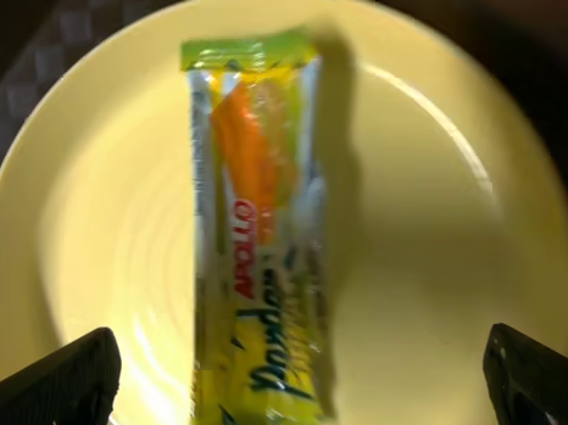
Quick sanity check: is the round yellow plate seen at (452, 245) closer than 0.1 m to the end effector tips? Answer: Yes
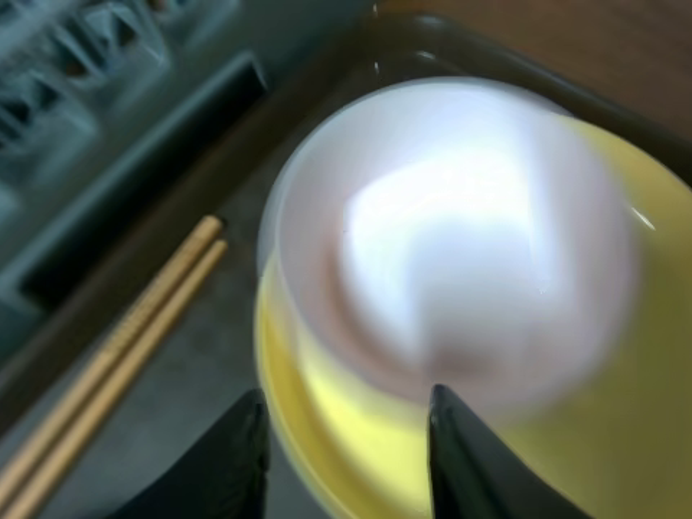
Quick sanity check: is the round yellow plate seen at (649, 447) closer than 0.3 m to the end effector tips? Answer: Yes
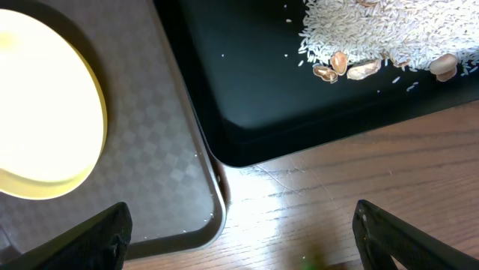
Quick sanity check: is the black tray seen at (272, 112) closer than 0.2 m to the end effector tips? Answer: Yes
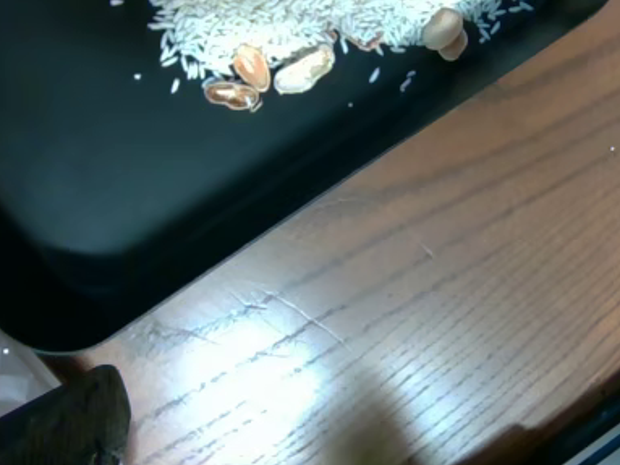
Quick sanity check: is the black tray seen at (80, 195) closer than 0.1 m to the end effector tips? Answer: No
